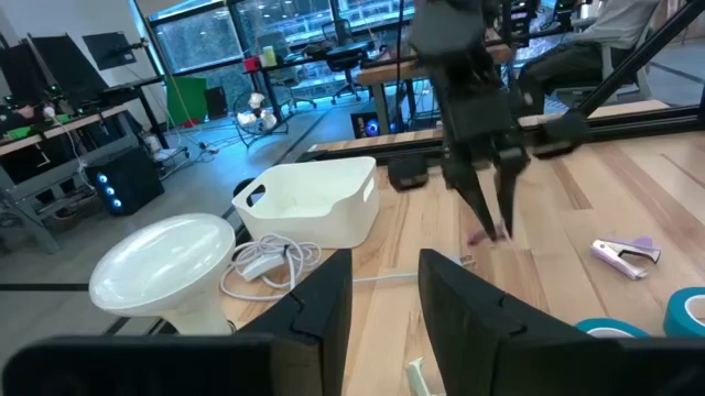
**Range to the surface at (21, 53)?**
about 263.4 cm

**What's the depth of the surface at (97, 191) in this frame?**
about 299.9 cm

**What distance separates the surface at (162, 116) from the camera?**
about 426.8 cm

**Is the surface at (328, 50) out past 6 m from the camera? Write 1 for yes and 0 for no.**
0

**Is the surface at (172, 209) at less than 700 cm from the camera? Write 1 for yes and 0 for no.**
1

